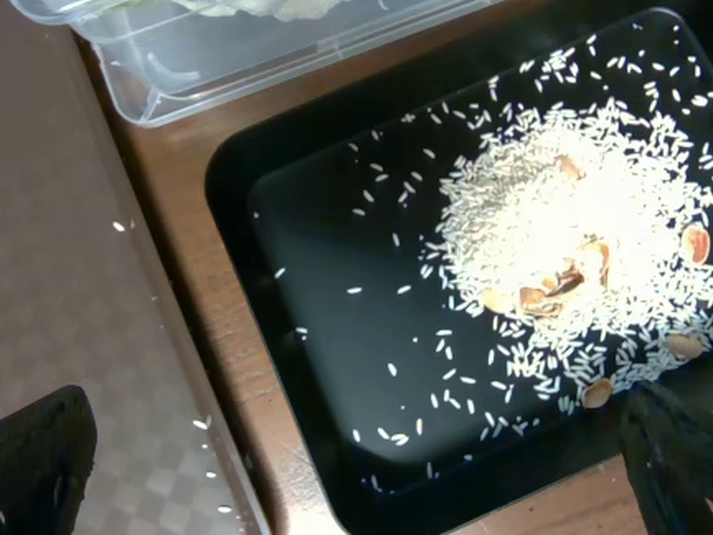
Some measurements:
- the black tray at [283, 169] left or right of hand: Left.
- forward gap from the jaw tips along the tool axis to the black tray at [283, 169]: 19.2 centimeters.
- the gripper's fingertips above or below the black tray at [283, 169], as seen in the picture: Below.
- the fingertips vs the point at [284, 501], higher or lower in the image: Higher.
